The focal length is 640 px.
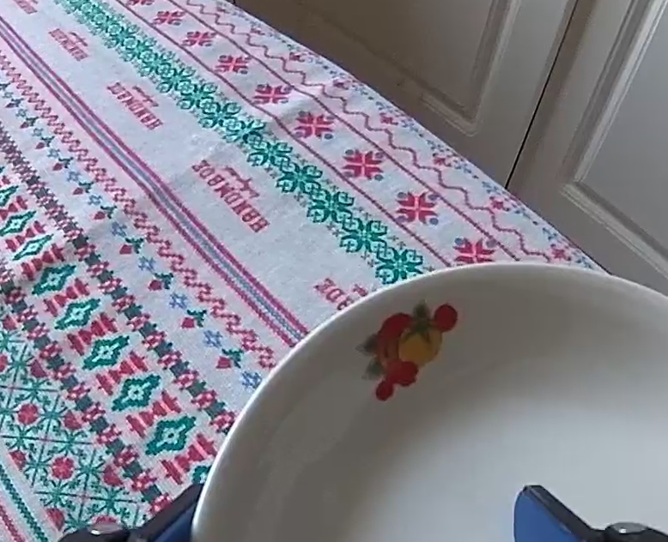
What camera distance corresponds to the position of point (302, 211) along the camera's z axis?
9.00 inches

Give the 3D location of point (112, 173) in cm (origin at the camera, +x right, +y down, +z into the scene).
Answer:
(-8.5, -3.9, 23.6)

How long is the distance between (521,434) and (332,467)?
0.177ft

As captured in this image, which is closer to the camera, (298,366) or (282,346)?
(298,366)

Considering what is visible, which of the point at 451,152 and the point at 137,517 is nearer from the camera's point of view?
the point at 137,517

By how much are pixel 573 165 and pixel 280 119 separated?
2.026 ft

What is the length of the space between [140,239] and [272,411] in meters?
0.101

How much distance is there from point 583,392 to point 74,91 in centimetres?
24.2

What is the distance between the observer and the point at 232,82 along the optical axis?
0.272 m

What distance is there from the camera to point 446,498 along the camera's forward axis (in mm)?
156

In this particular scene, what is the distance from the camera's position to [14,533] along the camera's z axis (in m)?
0.152

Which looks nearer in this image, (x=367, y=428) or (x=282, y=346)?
(x=367, y=428)

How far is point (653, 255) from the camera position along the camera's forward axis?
0.741 metres

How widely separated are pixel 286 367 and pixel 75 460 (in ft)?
0.242

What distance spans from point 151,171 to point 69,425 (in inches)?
4.08

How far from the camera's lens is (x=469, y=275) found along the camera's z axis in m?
0.167

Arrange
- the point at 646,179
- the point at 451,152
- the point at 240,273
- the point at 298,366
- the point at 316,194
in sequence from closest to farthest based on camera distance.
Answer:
the point at 298,366
the point at 240,273
the point at 316,194
the point at 451,152
the point at 646,179

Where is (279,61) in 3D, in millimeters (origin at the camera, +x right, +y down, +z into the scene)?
(-26, -97, 285)

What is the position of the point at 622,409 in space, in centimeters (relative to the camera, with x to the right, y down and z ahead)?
(8.3, 3.8, 16.8)

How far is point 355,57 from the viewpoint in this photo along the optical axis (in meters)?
0.985

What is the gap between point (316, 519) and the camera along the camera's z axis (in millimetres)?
145

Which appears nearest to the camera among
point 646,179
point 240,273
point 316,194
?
point 240,273

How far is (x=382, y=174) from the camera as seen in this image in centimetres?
24.4
